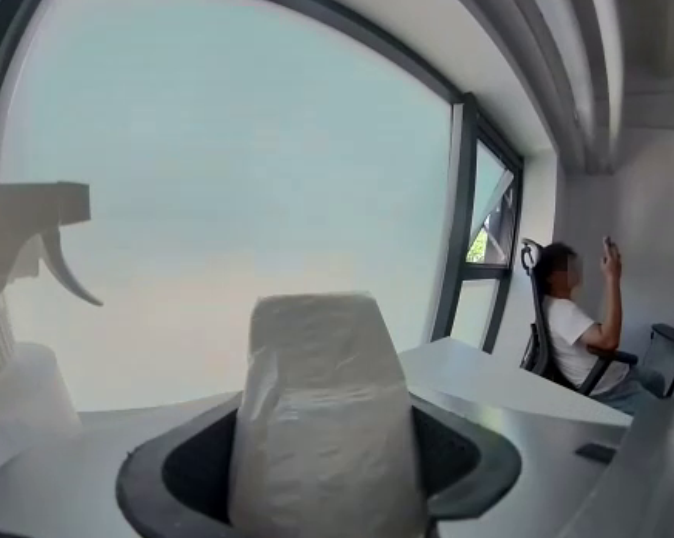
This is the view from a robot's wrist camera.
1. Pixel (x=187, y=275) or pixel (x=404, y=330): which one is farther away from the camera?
pixel (x=404, y=330)
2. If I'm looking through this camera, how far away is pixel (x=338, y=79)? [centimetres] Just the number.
64.6
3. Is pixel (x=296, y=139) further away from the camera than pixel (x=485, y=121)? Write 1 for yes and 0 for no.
0
